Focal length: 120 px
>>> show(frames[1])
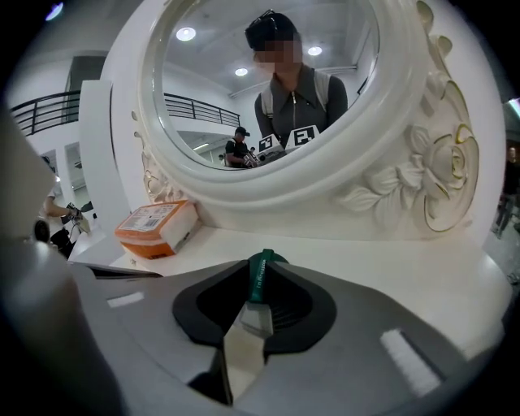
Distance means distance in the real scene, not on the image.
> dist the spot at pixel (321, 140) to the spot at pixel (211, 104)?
about 5401 mm
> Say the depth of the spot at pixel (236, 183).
about 144 mm
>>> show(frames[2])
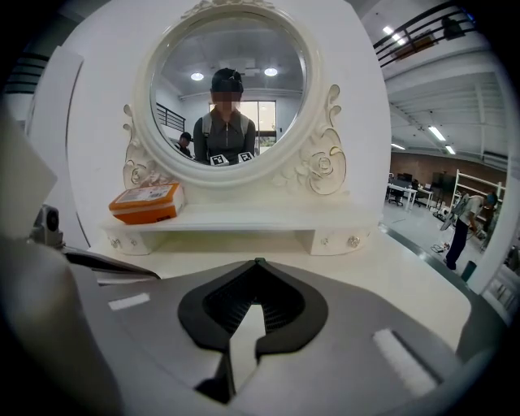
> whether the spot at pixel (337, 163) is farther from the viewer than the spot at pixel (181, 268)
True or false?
true
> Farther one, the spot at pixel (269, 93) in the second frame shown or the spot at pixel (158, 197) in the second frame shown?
the spot at pixel (269, 93) in the second frame shown
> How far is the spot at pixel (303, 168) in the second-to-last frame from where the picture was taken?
about 107 mm
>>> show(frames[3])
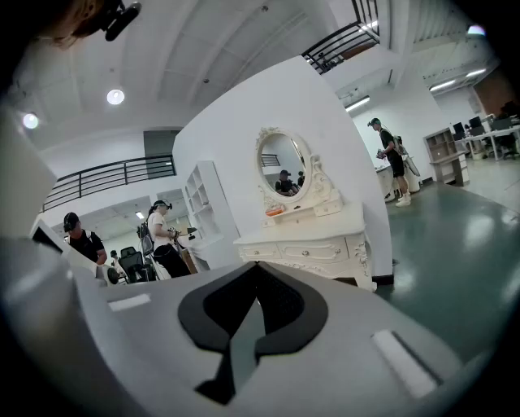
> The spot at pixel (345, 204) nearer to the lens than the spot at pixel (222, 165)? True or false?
true
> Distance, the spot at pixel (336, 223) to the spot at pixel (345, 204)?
about 318 mm
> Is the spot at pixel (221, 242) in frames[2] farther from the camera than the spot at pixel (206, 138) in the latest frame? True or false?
false
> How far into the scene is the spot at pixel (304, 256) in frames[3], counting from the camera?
about 602 mm
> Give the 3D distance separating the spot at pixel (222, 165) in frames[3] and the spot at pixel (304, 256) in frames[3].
about 1525 mm
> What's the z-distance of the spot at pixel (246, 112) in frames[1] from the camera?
about 4486 mm
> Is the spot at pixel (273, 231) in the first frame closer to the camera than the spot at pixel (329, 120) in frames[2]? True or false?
true
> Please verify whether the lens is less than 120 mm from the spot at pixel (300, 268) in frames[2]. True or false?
false
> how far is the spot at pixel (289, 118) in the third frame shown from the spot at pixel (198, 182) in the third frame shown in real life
about 1543 mm
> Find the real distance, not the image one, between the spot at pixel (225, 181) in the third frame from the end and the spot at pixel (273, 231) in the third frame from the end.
about 93 mm
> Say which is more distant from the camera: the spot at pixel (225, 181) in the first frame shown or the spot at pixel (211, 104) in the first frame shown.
the spot at pixel (211, 104) in the first frame shown
